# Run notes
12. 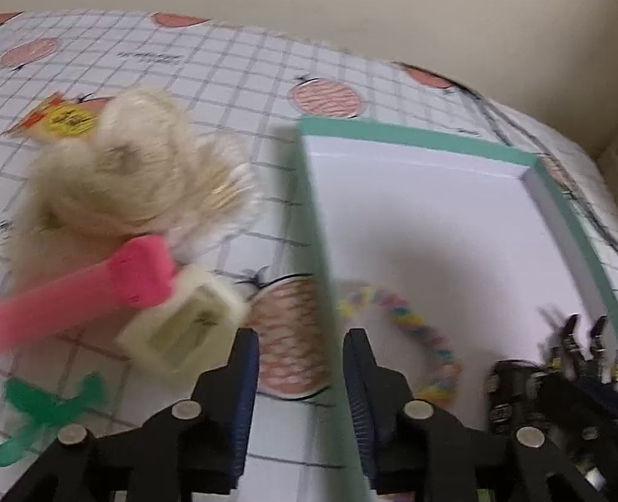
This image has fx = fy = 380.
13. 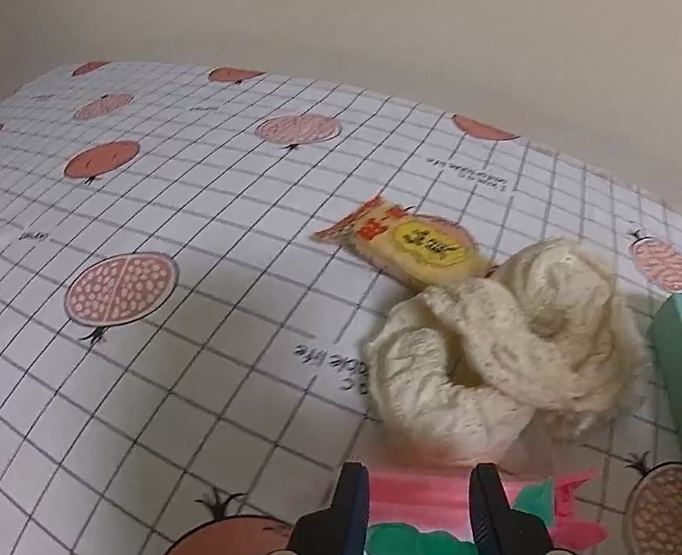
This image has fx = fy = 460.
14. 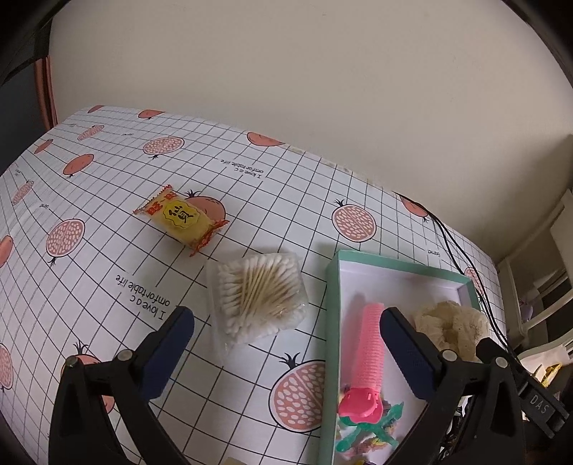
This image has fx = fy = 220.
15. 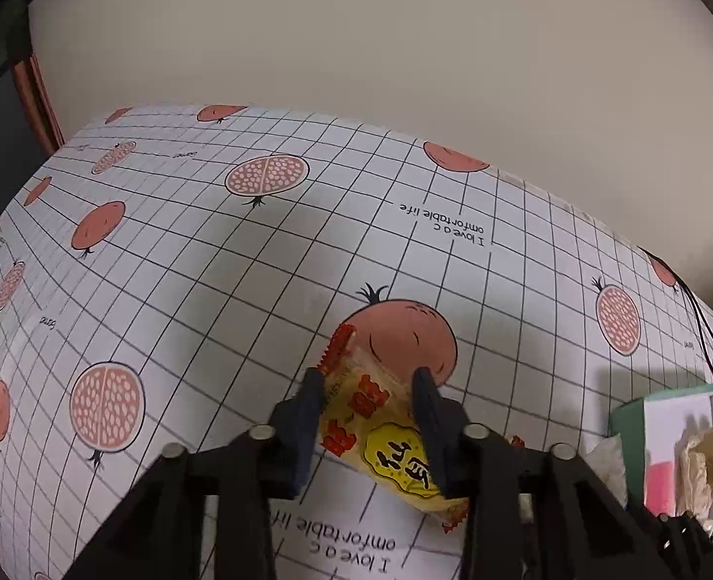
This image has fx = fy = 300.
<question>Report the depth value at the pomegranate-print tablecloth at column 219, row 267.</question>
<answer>18.1 cm</answer>
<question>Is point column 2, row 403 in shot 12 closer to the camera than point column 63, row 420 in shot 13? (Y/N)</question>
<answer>Y</answer>
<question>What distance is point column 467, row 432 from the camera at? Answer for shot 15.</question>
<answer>7.3 cm</answer>
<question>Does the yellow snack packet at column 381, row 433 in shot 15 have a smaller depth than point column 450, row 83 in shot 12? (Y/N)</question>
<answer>Y</answer>
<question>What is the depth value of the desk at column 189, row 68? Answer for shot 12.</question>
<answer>29.4 cm</answer>
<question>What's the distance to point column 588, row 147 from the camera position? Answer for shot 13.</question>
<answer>40.9 cm</answer>
